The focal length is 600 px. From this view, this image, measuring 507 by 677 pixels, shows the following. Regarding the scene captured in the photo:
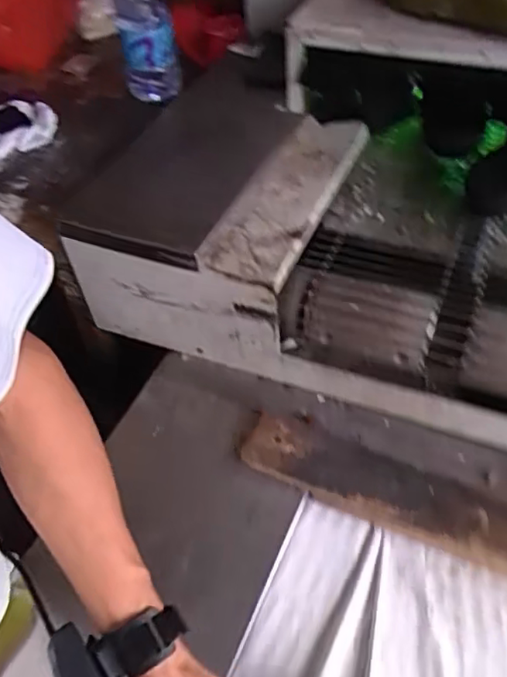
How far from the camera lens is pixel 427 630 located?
2.020 ft

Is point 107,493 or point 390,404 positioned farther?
point 390,404

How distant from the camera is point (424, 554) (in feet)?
2.167

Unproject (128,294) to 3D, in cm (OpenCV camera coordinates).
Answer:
(-16.0, -5.7, 77.0)

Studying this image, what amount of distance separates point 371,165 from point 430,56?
19.4 cm

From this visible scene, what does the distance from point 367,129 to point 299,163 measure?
0.152m

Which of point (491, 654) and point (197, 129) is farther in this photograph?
point (197, 129)

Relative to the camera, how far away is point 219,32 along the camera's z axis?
3.267 ft

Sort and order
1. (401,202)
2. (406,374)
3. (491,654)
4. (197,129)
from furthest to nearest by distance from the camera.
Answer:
(197,129), (401,202), (406,374), (491,654)

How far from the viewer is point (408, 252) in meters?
0.771

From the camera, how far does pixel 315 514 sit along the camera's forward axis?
69.1 cm

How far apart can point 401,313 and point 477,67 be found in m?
0.311

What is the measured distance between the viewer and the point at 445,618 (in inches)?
24.45

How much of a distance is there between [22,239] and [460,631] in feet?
1.836

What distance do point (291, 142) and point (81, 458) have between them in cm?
53.7

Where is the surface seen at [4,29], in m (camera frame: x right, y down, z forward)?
(-0.403, -0.500, 0.970)

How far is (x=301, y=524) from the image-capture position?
2.248ft

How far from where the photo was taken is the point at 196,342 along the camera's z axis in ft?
2.614

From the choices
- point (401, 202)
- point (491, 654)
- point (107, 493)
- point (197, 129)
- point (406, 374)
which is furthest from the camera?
point (197, 129)

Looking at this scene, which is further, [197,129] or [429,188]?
[197,129]

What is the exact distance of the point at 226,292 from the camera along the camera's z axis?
69.5cm

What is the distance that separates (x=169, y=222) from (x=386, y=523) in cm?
43.0

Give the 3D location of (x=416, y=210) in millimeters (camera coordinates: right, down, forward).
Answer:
(224, -176, 810)
